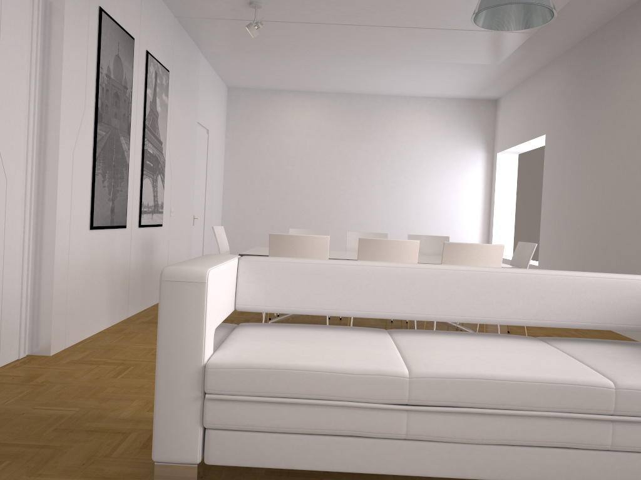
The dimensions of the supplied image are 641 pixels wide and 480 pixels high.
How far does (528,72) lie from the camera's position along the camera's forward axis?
341 inches

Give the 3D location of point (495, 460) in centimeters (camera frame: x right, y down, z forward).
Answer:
(64, 86, 204)

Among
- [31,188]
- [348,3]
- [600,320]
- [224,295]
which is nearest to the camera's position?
[224,295]

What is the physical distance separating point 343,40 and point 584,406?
5.87m

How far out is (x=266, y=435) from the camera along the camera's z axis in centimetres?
205

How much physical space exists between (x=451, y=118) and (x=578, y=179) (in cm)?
405

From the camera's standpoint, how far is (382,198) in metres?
10.7

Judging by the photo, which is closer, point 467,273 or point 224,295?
point 224,295

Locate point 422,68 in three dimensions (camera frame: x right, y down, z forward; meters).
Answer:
(1.60, -2.52, 8.73)

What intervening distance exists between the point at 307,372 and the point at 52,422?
1491 mm

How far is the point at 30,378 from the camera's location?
11.1 ft

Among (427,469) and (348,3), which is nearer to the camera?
(427,469)

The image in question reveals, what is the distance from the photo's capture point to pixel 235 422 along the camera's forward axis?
2040 mm

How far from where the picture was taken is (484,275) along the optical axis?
2669mm

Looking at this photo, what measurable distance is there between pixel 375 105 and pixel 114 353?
7840 mm

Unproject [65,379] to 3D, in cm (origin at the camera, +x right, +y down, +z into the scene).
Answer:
(-155, 92, 338)

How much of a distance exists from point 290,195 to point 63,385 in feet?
25.2

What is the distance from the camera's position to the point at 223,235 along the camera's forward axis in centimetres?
550

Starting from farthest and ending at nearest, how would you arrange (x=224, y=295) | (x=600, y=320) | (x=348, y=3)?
1. (x=348, y=3)
2. (x=600, y=320)
3. (x=224, y=295)

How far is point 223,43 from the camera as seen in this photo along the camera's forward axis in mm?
7374

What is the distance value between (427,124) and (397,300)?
28.0 ft

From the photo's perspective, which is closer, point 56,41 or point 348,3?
point 56,41

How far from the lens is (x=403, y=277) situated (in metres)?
2.67
